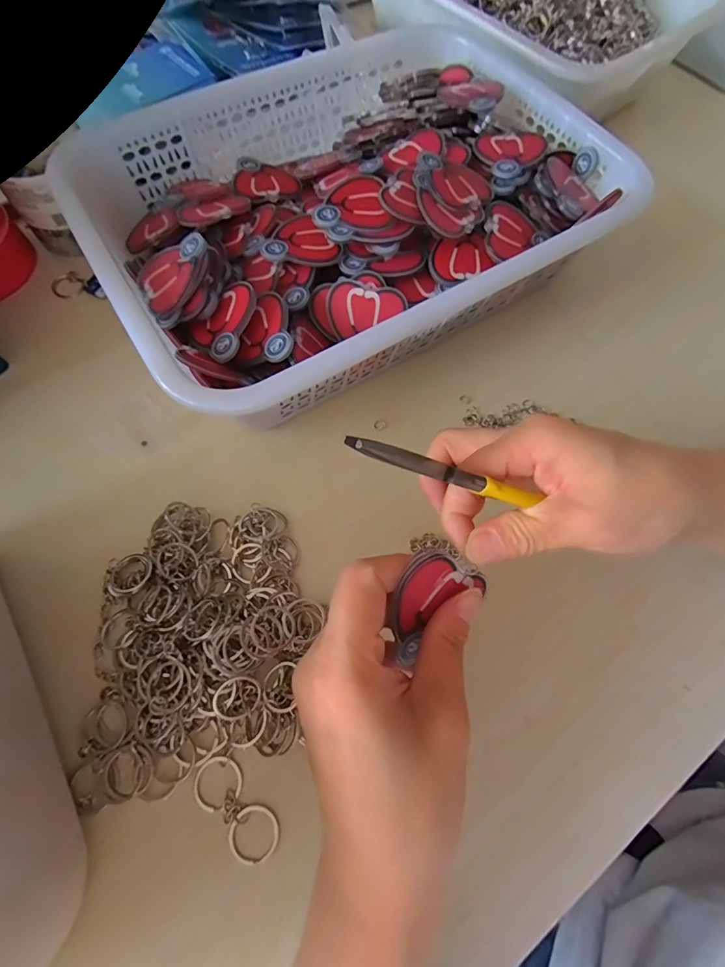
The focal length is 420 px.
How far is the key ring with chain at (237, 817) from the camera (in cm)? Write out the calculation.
Edge pixels: (203, 760), (270, 857)
Real span ≈ 6.0 cm
Span in the image = √((270 - 203)² + (857 - 760)²) = 118 px
Distance from the camera = focal length × real span / span in the image = 420 × 6.0 / 118 = 21.4 cm
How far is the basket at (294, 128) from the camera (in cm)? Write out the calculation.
Edge pixels: (146, 366), (604, 127)
Real span ≈ 39.4 cm
Span in the image = √((604 - 146)² + (366 - 127)²) = 517 px
Distance from the camera = focal length × real span / span in the image = 420 × 39.4 / 517 = 32.0 cm
